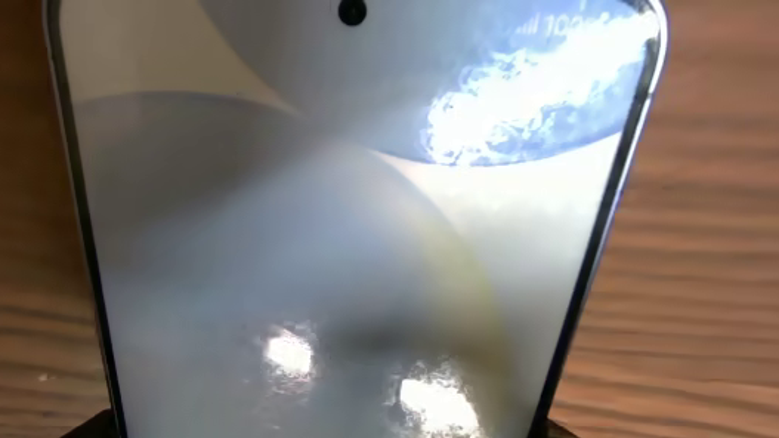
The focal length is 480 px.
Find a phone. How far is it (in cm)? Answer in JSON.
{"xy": [349, 157], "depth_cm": 6.6}
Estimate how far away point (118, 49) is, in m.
0.061
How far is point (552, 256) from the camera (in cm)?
7.0
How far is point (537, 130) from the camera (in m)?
0.063
